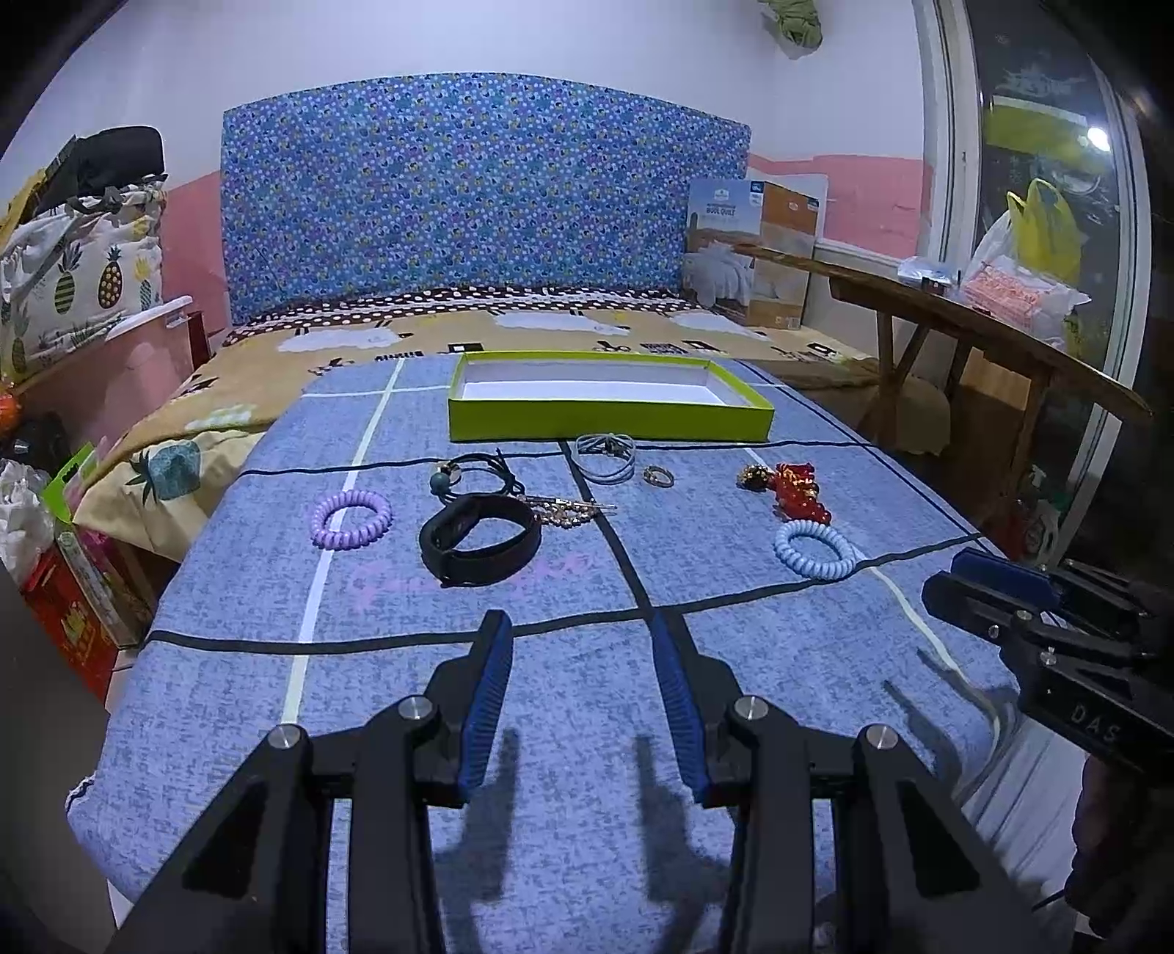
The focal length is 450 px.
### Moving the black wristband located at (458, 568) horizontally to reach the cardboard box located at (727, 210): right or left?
Right

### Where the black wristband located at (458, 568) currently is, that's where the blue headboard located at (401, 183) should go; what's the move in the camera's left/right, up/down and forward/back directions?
Right 52.0 centimetres / down 106.9 centimetres / back 89.4 centimetres

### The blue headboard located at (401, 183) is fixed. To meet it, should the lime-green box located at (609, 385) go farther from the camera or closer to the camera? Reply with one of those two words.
Farther

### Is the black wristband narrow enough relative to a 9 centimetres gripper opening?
Yes

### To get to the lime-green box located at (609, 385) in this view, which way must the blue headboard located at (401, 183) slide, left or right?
Right

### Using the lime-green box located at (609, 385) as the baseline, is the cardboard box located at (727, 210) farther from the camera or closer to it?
Farther

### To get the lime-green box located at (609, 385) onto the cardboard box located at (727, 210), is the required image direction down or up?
Up

